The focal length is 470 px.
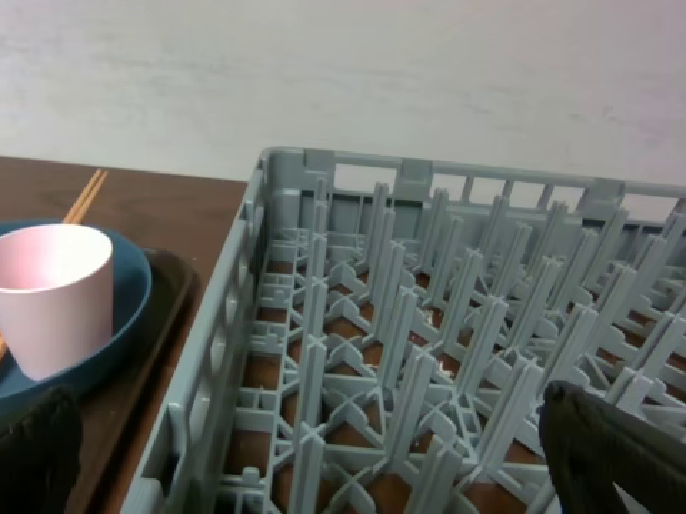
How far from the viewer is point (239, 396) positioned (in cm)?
28.7

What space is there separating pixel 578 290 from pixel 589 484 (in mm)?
378

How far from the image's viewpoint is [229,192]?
0.568 m

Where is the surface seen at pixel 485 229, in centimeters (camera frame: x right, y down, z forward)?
(13.1, -2.6, 44.4)

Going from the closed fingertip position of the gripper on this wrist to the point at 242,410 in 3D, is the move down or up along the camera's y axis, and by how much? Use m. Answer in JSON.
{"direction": "down", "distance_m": 0.059}

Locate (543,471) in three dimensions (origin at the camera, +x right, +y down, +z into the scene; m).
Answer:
(0.037, 0.040, 0.090)

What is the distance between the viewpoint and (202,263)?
42.8 cm

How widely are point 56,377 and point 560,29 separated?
22.07 inches

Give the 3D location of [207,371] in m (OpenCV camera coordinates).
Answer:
(-0.064, 0.054, 0.213)

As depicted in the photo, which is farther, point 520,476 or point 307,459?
point 520,476

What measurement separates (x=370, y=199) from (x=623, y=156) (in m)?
0.336

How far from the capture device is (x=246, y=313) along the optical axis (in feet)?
1.038

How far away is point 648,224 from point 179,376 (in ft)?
1.556

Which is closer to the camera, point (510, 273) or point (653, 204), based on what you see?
point (510, 273)

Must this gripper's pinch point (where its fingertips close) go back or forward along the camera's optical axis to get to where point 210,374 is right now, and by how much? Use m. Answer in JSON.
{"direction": "forward", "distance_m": 0.126}

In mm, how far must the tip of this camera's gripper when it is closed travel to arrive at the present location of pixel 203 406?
127

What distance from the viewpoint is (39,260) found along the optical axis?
11.16 inches

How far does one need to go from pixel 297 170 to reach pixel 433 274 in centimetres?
15.4

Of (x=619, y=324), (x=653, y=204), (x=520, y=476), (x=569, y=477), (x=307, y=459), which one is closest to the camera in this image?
(x=569, y=477)

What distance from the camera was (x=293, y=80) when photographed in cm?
53.1

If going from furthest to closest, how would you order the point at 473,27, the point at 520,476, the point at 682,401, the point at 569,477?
the point at 473,27 → the point at 682,401 → the point at 520,476 → the point at 569,477

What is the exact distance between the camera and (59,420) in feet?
0.274

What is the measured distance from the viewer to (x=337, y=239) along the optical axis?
458 millimetres

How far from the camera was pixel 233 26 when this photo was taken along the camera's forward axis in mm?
502

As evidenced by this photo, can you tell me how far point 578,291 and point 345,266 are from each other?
0.668ft

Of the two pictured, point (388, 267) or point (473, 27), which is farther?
point (473, 27)

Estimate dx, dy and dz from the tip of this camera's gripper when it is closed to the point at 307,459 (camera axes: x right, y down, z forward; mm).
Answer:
(-6, 49, 97)
